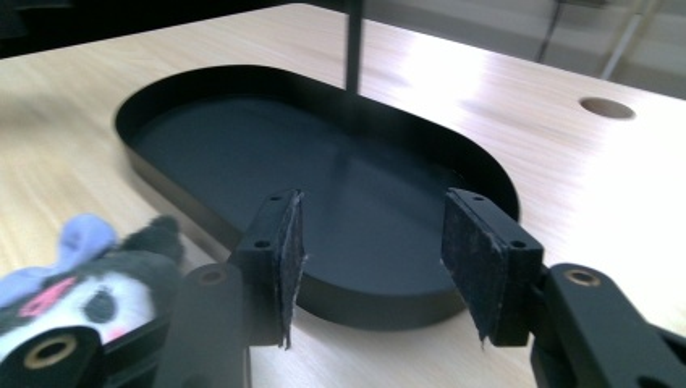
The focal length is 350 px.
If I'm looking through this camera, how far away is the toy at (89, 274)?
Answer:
The toy at (89, 274) sits about 122 mm away.
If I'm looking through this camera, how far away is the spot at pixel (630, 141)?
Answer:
The spot at pixel (630, 141) sits about 308 mm away.
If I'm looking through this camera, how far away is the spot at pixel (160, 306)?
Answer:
The spot at pixel (160, 306) sits about 121 mm away.
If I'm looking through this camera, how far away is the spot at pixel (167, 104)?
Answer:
The spot at pixel (167, 104) sits about 306 mm away.
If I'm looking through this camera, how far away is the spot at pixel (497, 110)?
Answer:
The spot at pixel (497, 110) sits about 345 mm away.
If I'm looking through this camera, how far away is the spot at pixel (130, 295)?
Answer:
The spot at pixel (130, 295) sits about 119 mm away.
